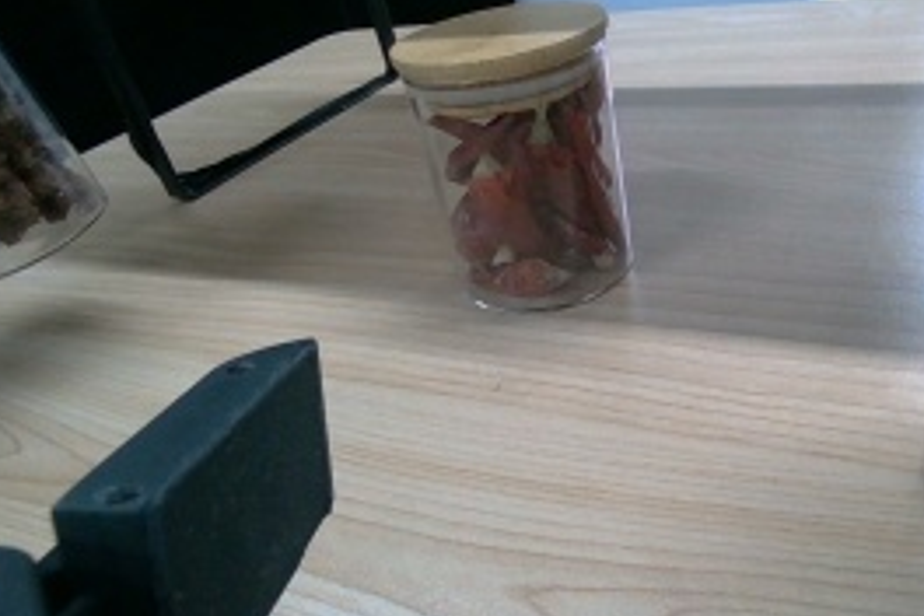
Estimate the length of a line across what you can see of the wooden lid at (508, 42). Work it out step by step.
Physical size ≈ 6.7 cm
Endpoints: (392, 66), (608, 22)
Size in pixels = √((608 − 392)² + (66 − 22)²) = 220 px
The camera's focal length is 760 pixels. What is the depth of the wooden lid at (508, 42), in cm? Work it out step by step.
Depth = focal length × physical size ÷ size in pixels = 760 × 6.7 ÷ 220 = 23.1 cm
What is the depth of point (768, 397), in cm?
20.9
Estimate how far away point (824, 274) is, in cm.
25.5
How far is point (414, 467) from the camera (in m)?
0.207
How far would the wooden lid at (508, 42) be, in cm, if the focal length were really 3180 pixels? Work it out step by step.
Depth = focal length × physical size ÷ size in pixels = 3180 × 6.7 ÷ 220 = 96.8 cm
